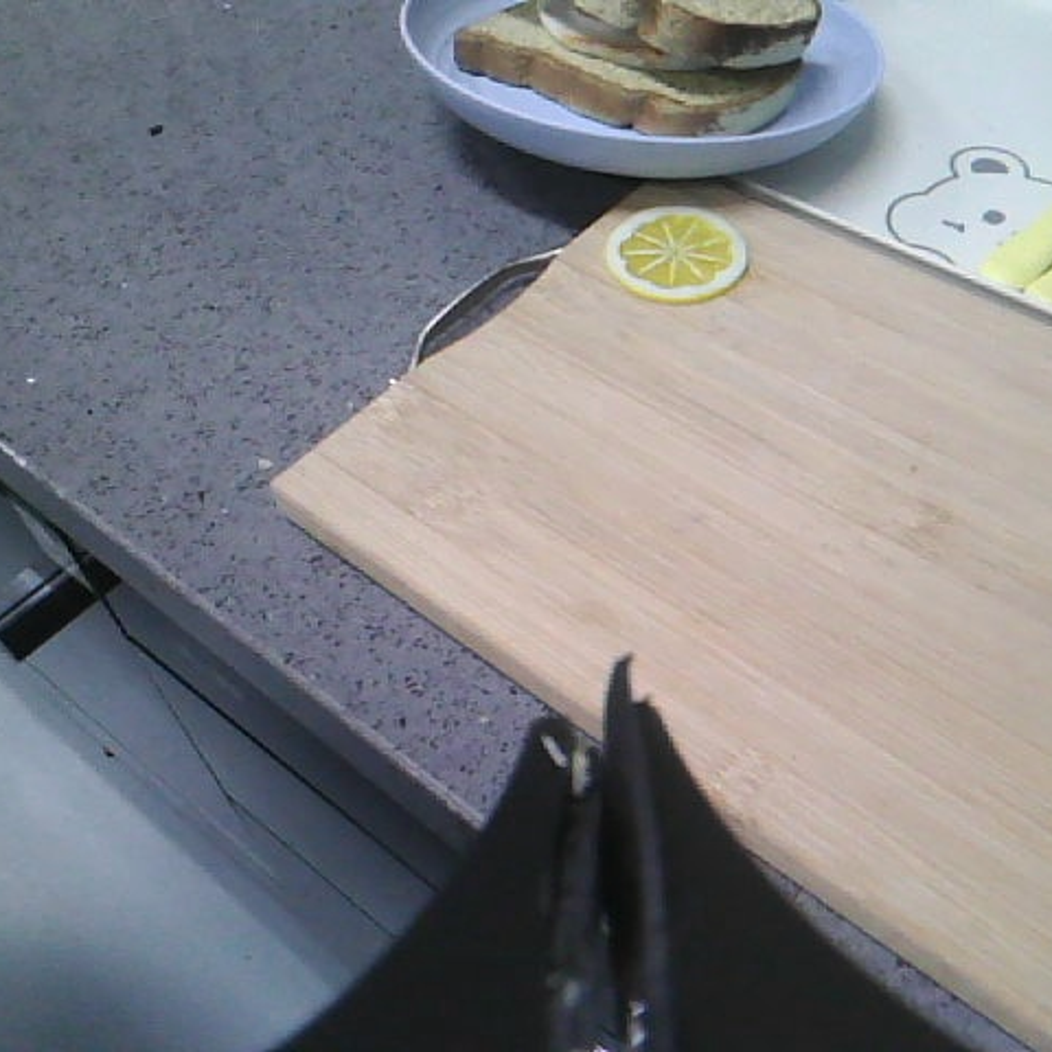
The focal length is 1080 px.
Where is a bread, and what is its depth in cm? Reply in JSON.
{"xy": [509, 49], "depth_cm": 49.8}
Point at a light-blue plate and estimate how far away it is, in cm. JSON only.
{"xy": [840, 75], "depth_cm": 51.0}
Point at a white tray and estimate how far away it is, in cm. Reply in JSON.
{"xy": [1007, 97], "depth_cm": 54.2}
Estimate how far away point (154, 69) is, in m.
0.566
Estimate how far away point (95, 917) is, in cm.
111.1
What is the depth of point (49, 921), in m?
1.110
